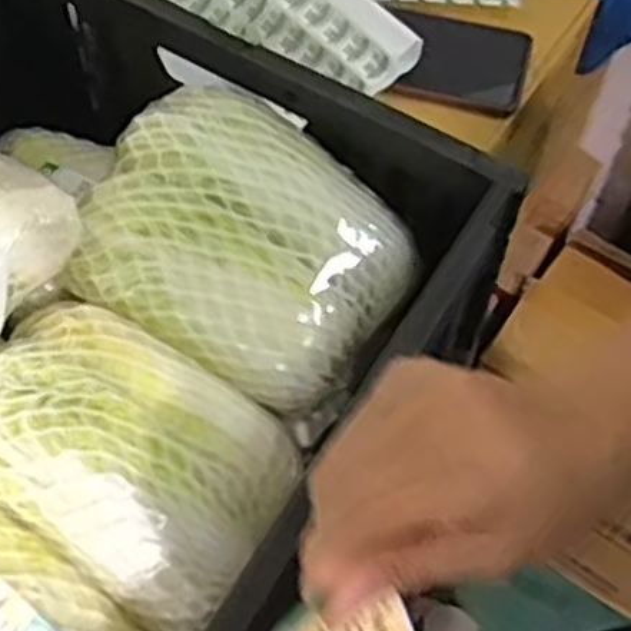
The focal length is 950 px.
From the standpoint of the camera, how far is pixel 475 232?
0.518 m

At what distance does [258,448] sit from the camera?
51.2 centimetres

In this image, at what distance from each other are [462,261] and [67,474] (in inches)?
9.42

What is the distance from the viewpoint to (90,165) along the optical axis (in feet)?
2.034

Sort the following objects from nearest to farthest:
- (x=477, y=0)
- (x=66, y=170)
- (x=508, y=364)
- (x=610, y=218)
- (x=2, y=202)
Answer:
(x=2, y=202), (x=66, y=170), (x=477, y=0), (x=508, y=364), (x=610, y=218)

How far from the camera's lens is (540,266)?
1.123 metres

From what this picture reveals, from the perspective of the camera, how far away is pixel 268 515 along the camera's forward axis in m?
0.495

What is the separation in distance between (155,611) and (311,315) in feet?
0.560

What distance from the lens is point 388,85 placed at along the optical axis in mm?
663

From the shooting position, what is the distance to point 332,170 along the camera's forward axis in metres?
0.553

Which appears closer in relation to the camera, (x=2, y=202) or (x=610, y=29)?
(x=2, y=202)

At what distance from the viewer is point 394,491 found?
29.2 cm

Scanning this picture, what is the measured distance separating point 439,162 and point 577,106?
0.637 metres

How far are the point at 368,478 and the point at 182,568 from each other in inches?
7.80

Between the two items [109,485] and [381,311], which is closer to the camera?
[109,485]

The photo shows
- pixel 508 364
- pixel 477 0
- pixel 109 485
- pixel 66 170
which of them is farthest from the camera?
pixel 508 364

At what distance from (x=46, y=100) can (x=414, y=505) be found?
0.505 m

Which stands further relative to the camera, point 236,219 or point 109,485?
point 236,219

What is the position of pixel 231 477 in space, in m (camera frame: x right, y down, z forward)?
(-0.043, 0.083, 0.493)

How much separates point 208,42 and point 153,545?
0.294 m

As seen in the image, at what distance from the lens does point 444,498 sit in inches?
11.41

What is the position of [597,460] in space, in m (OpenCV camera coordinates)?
(0.092, 0.047, 0.313)

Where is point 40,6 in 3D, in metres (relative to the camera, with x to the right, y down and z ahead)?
(-0.189, -0.213, 0.640)
